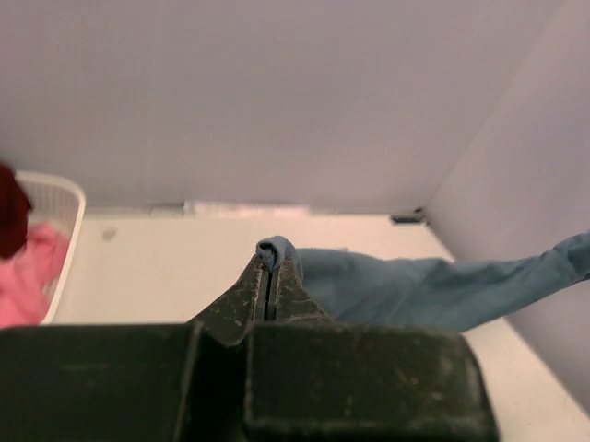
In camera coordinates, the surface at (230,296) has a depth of 10.0cm.
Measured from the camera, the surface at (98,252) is 65.9cm away.
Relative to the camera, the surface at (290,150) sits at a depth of 83.2cm.
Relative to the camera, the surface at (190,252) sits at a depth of 72.4cm.
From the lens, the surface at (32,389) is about 3.1cm away.
